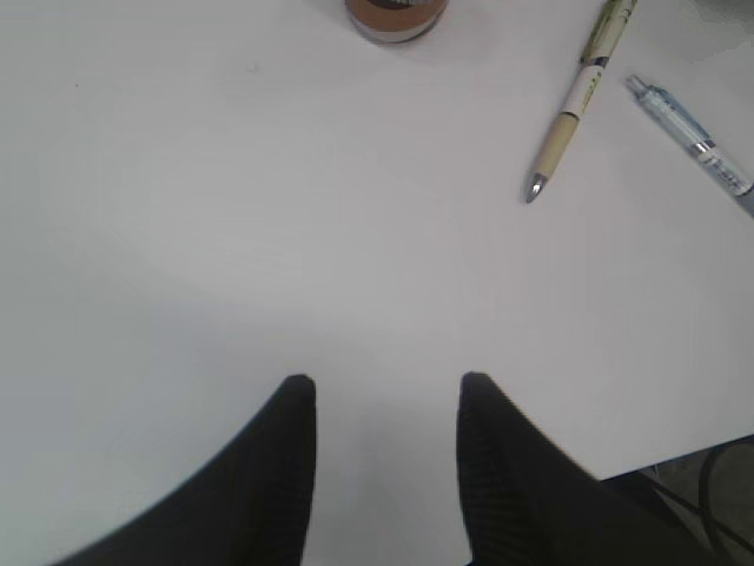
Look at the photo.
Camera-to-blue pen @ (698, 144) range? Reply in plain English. In this image, the depth of the blue pen @ (698, 144) is roughly 344 mm.
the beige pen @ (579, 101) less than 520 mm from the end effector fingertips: yes
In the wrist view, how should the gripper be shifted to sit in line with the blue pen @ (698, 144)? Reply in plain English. To center the blue pen @ (698, 144) on the tool axis, the gripper moves 184 mm to the right and 14 mm up.
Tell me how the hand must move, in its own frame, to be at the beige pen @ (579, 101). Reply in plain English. The TCP reaches the beige pen @ (579, 101) after a tool-frame translation of 110 mm to the right, 39 mm up and 241 mm forward.
